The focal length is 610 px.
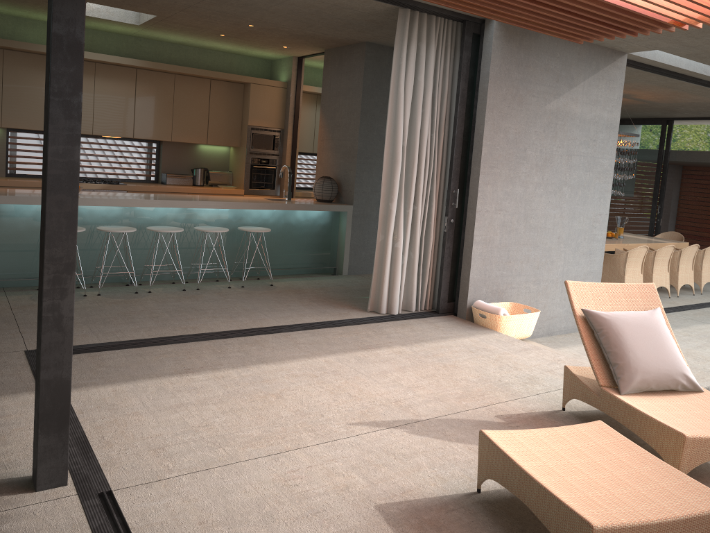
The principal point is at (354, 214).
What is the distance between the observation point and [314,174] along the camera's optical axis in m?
10.7

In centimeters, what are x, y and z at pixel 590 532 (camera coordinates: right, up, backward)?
(83, -111, -215)

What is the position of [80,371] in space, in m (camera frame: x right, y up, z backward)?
(-1.77, -1.01, -3.97)

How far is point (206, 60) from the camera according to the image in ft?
30.3

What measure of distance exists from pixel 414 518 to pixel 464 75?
4371 mm

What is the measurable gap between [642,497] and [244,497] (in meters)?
1.64

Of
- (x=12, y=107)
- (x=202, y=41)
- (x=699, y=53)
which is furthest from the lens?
(x=202, y=41)

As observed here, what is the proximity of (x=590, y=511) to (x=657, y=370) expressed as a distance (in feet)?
5.41

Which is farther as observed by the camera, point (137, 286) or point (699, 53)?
point (699, 53)

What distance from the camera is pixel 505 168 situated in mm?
6175

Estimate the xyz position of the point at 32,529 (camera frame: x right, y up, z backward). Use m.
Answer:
(-1.21, -1.19, -2.31)

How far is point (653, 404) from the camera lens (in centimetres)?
343

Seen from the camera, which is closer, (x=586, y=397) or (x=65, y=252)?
(x=65, y=252)

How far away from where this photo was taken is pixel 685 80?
27.3 ft

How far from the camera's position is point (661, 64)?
300 inches

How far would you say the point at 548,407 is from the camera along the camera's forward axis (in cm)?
398

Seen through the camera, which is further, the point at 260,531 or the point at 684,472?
the point at 684,472

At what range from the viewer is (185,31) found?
792 centimetres

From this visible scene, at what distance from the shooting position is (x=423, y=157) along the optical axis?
601 centimetres

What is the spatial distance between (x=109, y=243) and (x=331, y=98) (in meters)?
3.49

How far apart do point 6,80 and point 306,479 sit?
6771 mm

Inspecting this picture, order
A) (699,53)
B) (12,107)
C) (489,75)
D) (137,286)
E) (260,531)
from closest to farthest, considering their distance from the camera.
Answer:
1. (260,531)
2. (489,75)
3. (137,286)
4. (699,53)
5. (12,107)

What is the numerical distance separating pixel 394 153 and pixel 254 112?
384cm
